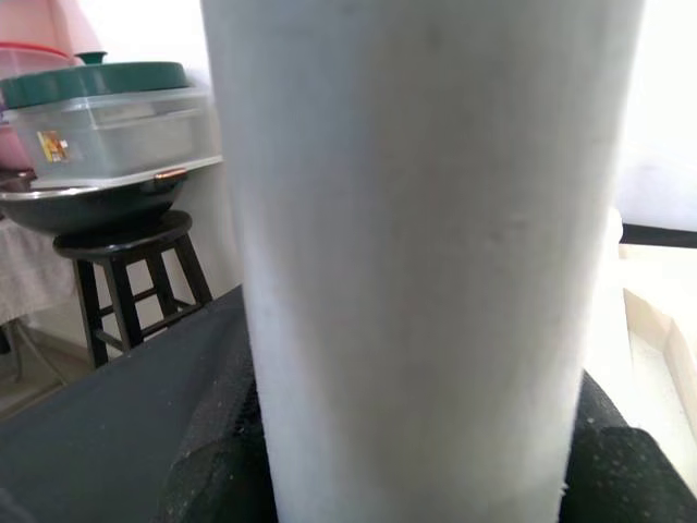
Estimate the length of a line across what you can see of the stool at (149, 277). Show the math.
True size ≈ 27.8 cm
Edges: (80, 301), (197, 261)
Size in the image = √((197 − 80)² + (301 − 261)²) = 124 px
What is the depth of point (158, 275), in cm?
108.5
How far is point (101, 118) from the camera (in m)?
0.796
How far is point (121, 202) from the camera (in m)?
0.869
